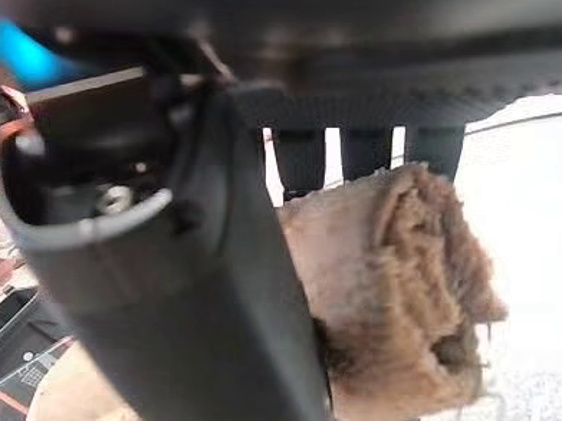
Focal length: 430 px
Looking at the point at (390, 390) and the point at (285, 288), the camera sits closer to the point at (285, 288).
The point at (144, 164) sits 6.3 centimeters from the camera.
Of the point at (97, 415) and the point at (295, 244), the one in front from the camera's view is the point at (295, 244).
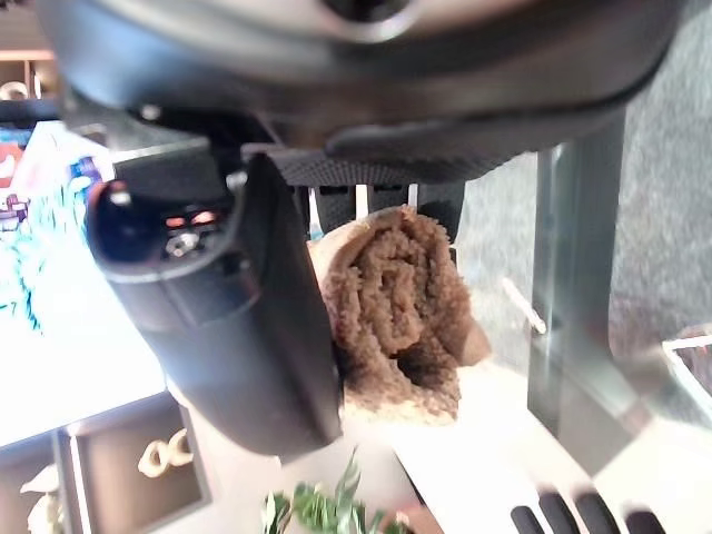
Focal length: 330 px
Looking at the point at (666, 80) and the point at (276, 383), the camera sits closer to the point at (276, 383).
The point at (287, 251) sits 6.8 centimeters from the camera.
Of the point at (692, 266) and the point at (485, 42), the one in front from the camera's view is the point at (485, 42).
